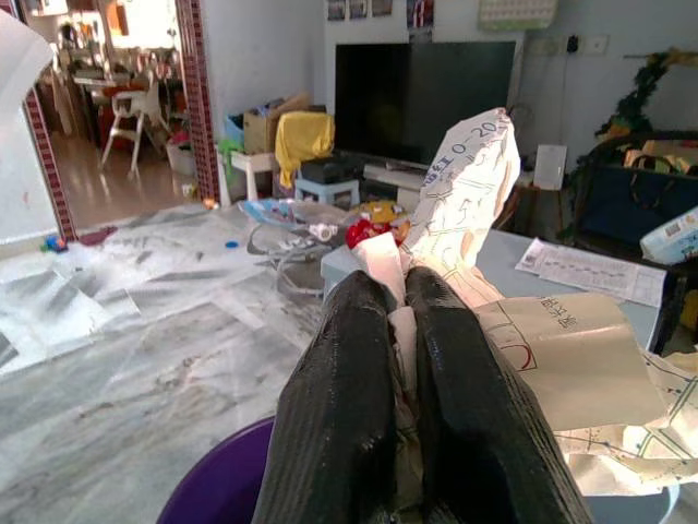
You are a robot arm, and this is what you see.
(1) How far into the scene is point (100,437), counting from the camera? [inches] Use a full sentence.
Solution: From the lens, point (100,437) is about 45.4 inches away.
(2) What's the camera's distance to point (671,251)? [inches] Use a full sentence.
Solution: From the viewpoint of this photo, point (671,251) is 46.8 inches away.
(3) ok so point (617,406) and point (171,430), which one is further away from the camera in this shot
Use a full sentence.
Solution: From the camera's viewpoint, the farther of point (617,406) and point (171,430) is point (171,430).
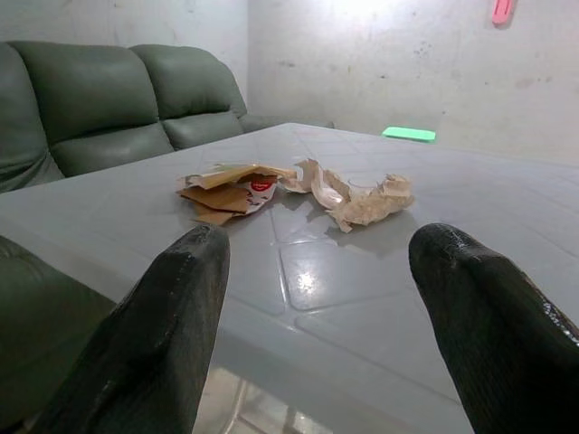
(4) How far into the scene is point (233,294), counting from the camera? [inches] Use a full sentence.
Solution: From the lens, point (233,294) is about 11.3 inches away.
(5) What's the camera's distance to point (380,414)? [inches] Use a full sentence.
Solution: From the viewpoint of this photo, point (380,414) is 7.6 inches away.
(6) ok so point (307,246) and point (347,292), which one is further away from the camera in this shot
Use a full sentence.
Solution: From the camera's viewpoint, the farther of point (307,246) and point (347,292) is point (307,246).
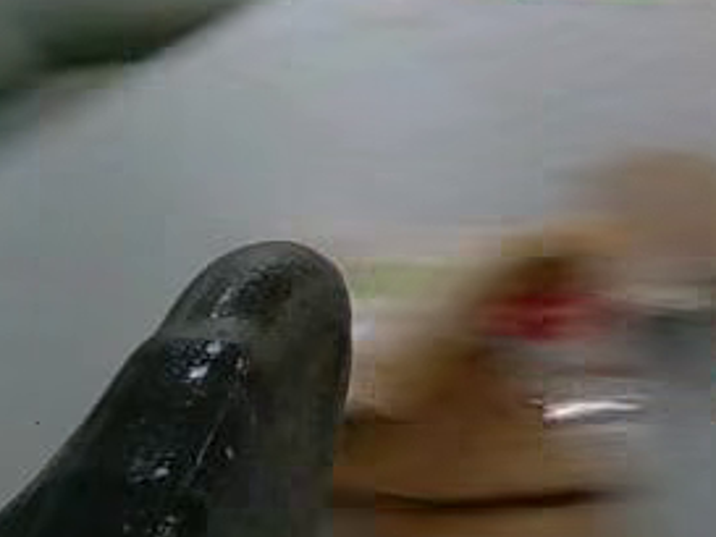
(7) How far into the scene is point (691,27), counting from the camera? [inches] Use a full sentence.
Solution: From the lens, point (691,27) is about 32.7 inches away.
(8) What's the camera's distance to point (221,512)? [inches] Use a full sentence.
Solution: From the viewpoint of this photo, point (221,512) is 2.7 inches away.
(9) ok so point (604,438) and point (229,501), which one is further away from the camera in this shot
Use a full sentence.
Solution: From the camera's viewpoint, the farther of point (604,438) and point (229,501) is point (604,438).
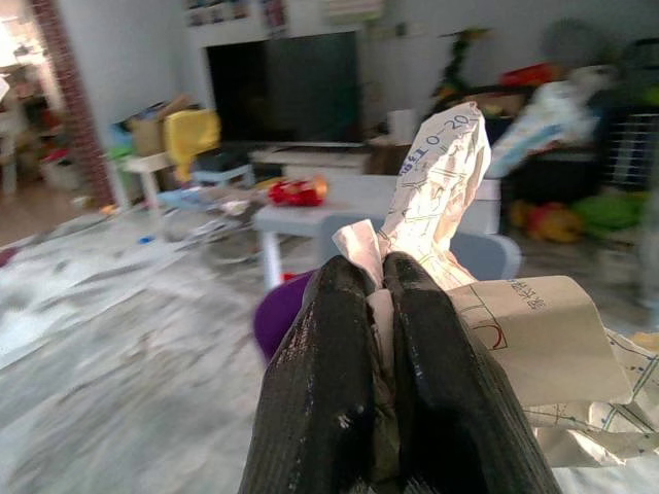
(10) How far into the scene is point (554,371), counting from the camera? [inches] Use a full sentence.
Solution: From the lens, point (554,371) is about 3.0 inches away.
(11) What's the camera's distance to point (587,386)? [inches] Use a full sentence.
Solution: From the viewpoint of this photo, point (587,386) is 2.9 inches away.
(12) ok so point (307,186) and point (487,318), which one is further away from the camera in this shot
Use a full sentence.
Solution: From the camera's viewpoint, the farther of point (307,186) and point (487,318) is point (307,186).
